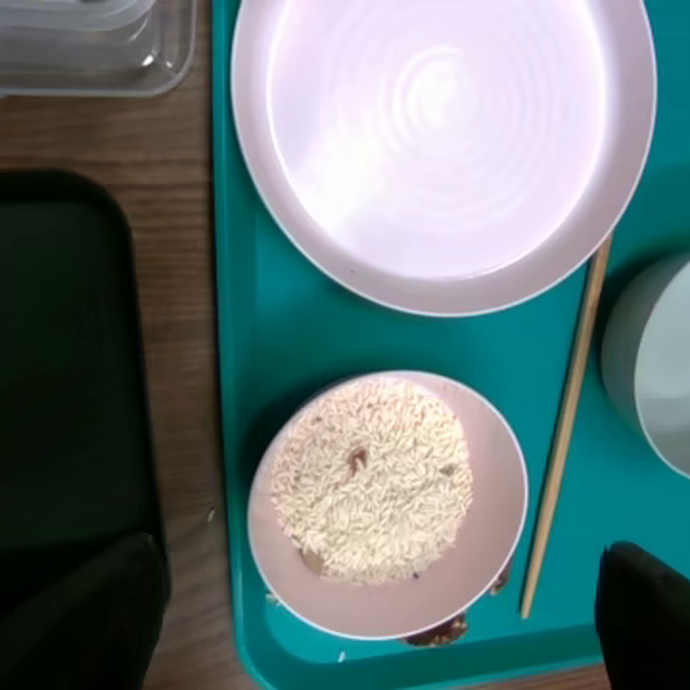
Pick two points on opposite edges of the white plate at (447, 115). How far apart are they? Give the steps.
Real size ≈ 17.7 cm
Edge pixels: (246, 158), (644, 158)
Size in pixels = 644 − 246 = 398 px
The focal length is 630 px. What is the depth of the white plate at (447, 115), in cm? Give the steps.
Depth = focal length × real size / size in pixels = 630 × 17.7 / 398 = 28.0 cm
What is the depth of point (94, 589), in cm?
7.4
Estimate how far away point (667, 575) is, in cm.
7.9
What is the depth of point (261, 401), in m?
0.283
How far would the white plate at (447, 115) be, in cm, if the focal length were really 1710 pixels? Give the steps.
Depth = focal length × real size / size in pixels = 1710 × 17.7 / 398 = 76.0 cm
